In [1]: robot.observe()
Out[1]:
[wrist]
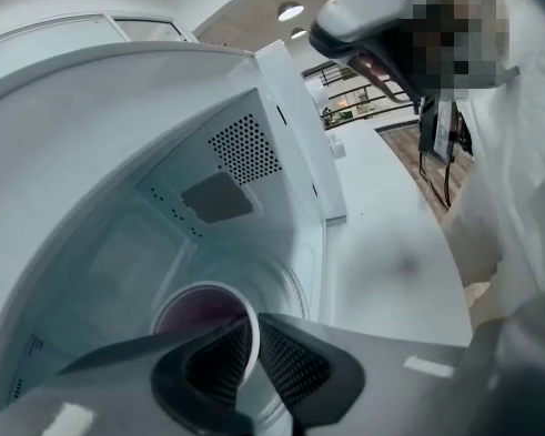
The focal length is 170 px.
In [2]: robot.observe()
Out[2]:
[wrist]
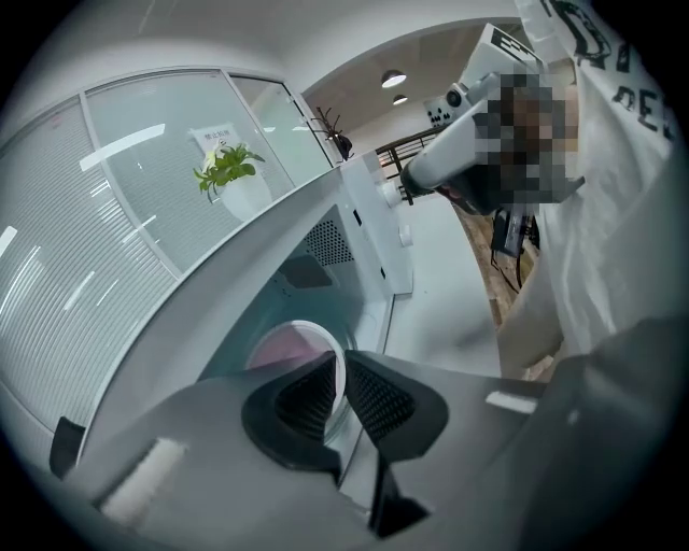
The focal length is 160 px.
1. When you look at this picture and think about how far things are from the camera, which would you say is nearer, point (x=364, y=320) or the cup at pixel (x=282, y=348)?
The cup at pixel (x=282, y=348)
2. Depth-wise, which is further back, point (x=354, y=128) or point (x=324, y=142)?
Point (x=354, y=128)
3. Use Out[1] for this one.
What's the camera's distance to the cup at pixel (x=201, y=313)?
~0.117 m
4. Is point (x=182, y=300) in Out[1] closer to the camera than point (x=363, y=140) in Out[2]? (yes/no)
Yes
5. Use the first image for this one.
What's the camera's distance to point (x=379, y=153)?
~0.356 m
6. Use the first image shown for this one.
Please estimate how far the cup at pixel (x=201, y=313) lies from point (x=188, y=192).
~0.176 m
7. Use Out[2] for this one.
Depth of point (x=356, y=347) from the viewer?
~0.221 m
